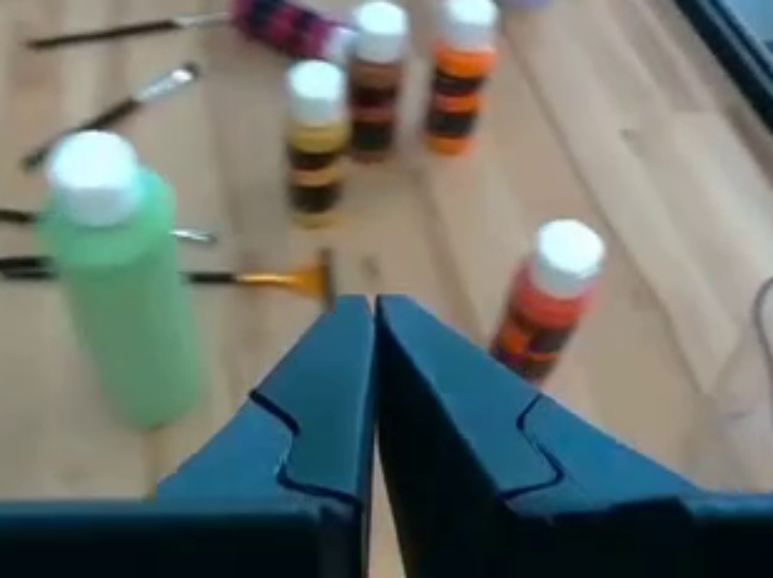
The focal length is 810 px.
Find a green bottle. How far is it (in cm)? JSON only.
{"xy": [108, 213], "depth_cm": 28.4}
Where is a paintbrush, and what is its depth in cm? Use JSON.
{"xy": [185, 71], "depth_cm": 54.9}
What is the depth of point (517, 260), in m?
0.45
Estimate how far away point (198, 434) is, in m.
0.39
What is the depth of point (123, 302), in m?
0.31
